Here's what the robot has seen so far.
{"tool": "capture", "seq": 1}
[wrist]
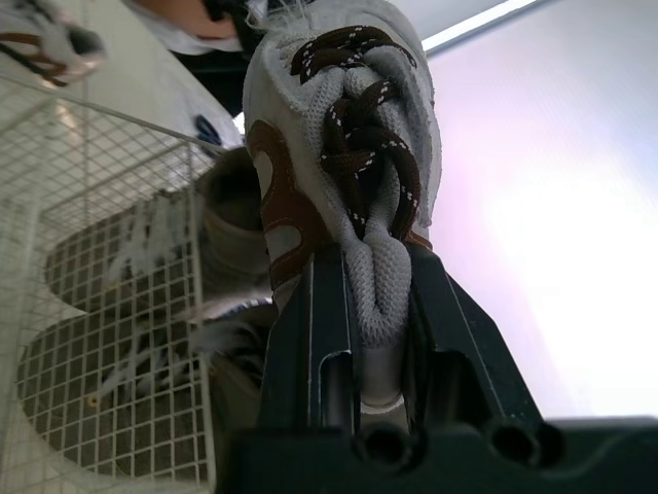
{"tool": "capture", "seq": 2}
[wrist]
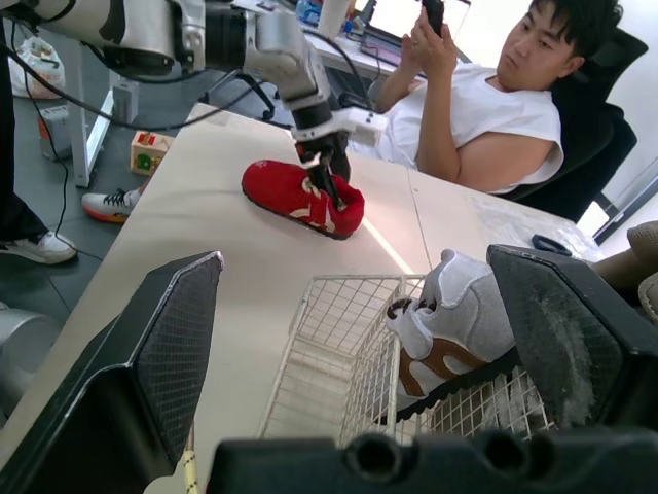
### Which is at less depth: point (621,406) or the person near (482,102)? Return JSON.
{"result": "point (621,406)"}

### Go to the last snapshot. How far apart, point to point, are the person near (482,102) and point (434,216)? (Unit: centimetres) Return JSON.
{"result_cm": 37}

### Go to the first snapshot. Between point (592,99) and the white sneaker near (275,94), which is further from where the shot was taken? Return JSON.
{"result": "point (592,99)"}

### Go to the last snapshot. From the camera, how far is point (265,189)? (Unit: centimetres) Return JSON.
{"result_cm": 50}

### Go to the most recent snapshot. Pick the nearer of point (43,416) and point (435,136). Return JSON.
{"result": "point (43,416)"}

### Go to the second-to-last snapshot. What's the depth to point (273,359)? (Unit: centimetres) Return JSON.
{"result_cm": 6}

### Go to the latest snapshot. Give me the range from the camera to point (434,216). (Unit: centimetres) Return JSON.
{"result_cm": 65}

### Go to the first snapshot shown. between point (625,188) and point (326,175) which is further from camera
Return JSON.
{"result": "point (625,188)"}

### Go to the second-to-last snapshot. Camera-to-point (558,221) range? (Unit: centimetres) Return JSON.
{"result_cm": 78}

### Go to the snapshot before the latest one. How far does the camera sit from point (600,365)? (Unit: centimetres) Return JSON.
{"result_cm": 67}

